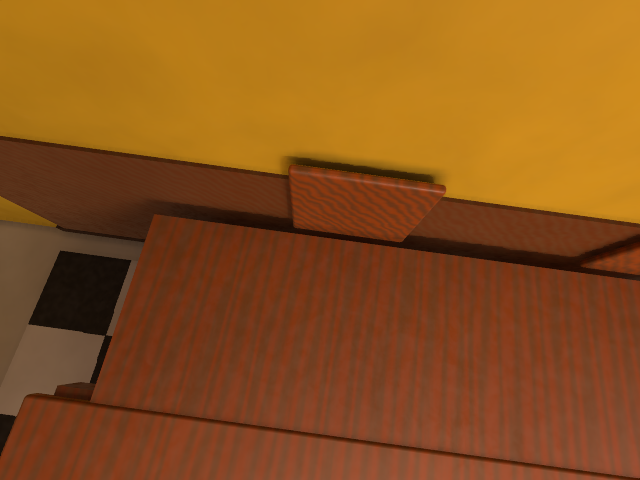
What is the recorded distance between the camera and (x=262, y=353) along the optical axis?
1031mm

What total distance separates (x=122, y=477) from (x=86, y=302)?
121.2 centimetres

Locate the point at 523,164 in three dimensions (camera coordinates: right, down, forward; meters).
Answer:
(0.516, -0.192, 0.780)

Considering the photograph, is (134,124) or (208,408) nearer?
(134,124)

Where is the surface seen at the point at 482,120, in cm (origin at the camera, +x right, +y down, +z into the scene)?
(35.0, -25.7, 66.2)

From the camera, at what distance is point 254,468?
0.914 meters

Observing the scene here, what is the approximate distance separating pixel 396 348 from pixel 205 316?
0.667 meters

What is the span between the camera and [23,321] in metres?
1.729

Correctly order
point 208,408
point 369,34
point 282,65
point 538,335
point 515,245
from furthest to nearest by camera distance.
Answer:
point 515,245, point 538,335, point 208,408, point 282,65, point 369,34

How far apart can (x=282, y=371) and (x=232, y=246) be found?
0.477m

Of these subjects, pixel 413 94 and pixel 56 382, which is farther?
pixel 56 382

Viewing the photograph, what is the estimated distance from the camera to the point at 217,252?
3.741 ft

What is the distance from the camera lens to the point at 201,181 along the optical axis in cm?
106.1

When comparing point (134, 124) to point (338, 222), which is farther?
point (338, 222)

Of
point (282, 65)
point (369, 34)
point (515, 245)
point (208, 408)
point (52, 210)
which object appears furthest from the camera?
point (52, 210)

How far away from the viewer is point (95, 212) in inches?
59.49

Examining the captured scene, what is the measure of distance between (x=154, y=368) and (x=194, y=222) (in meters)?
0.519

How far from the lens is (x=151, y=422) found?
3.089ft

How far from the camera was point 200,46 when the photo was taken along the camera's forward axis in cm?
58.1

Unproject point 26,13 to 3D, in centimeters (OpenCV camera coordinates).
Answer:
(-53.8, -41.5, 56.4)

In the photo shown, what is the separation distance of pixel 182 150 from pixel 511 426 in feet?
4.428

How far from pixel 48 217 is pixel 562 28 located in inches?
88.13

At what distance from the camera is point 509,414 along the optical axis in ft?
3.289
